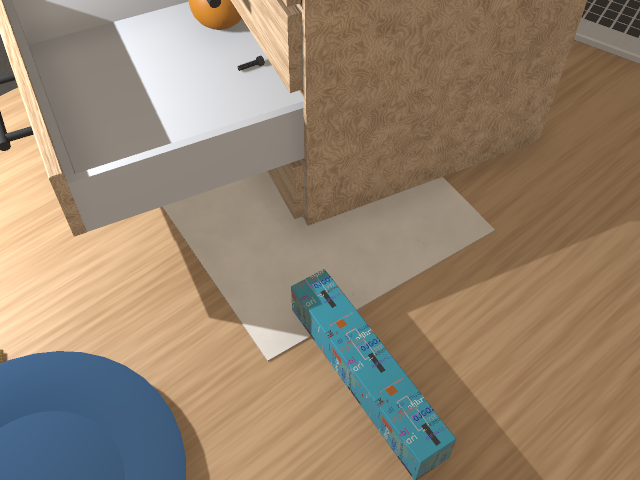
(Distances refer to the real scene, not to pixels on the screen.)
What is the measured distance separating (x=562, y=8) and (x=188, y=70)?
38.3 cm

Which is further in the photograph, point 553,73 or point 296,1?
point 553,73

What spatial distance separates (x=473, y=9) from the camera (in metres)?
0.666

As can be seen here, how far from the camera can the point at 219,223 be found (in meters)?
0.809

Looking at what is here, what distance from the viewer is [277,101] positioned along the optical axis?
779 mm

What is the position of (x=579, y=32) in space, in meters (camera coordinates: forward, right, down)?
(0.985, 0.338, -0.271)

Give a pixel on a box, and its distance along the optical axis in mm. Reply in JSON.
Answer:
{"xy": [372, 375], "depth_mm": 655}

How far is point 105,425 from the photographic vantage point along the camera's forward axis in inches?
26.41

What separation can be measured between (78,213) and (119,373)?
15.1 cm

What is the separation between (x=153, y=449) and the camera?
25.63 inches

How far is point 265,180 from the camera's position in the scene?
2.772 feet

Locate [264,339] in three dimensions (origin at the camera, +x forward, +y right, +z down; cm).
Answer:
(72.6, -5.3, 9.6)

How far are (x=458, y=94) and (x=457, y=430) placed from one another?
0.323 metres

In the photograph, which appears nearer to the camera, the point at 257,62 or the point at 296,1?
the point at 296,1

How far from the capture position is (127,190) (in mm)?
665

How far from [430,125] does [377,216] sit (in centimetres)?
11.5

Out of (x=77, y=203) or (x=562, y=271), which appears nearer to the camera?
(x=77, y=203)

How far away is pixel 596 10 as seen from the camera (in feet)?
3.315
